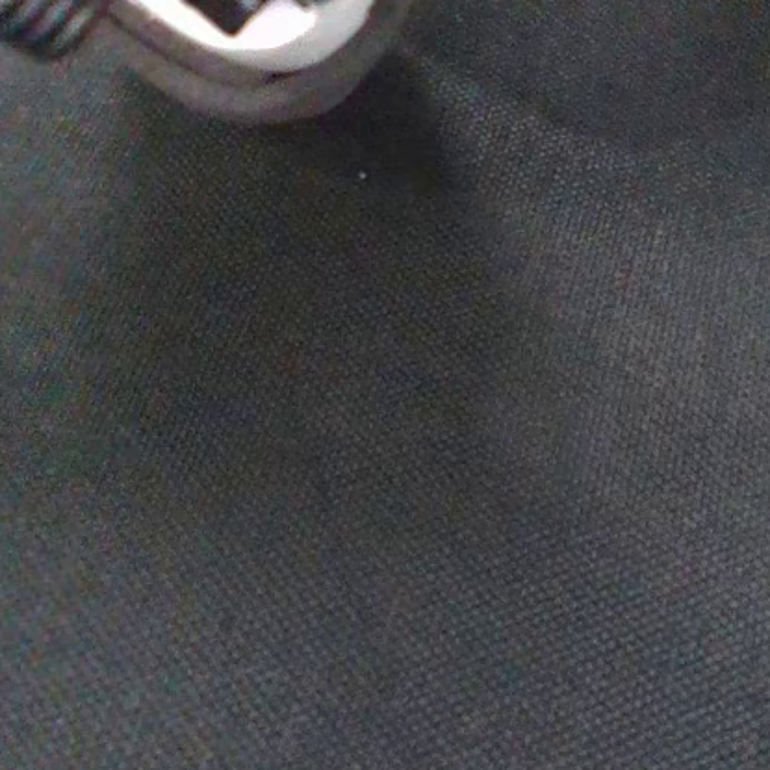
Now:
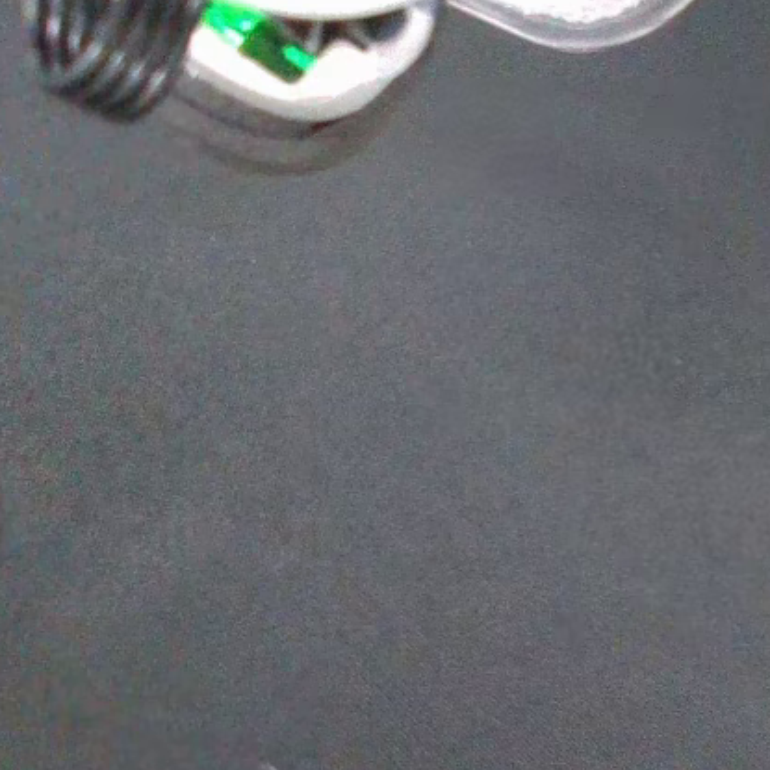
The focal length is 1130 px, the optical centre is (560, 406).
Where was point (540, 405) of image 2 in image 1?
out of view
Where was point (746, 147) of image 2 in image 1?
out of view
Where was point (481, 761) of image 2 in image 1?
out of view
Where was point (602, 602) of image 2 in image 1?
out of view
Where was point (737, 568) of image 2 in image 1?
out of view
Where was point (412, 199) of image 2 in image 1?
out of view
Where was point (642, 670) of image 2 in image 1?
out of view
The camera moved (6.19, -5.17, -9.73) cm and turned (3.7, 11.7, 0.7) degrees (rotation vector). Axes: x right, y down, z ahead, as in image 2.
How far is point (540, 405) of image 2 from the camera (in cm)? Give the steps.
Same point in image 1: out of view, so can't triangulate
Estimated depth ≈ 26.5 cm
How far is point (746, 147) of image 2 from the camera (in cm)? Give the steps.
Same point in image 1: out of view, so can't triangulate
Estimated depth ≈ 33.5 cm
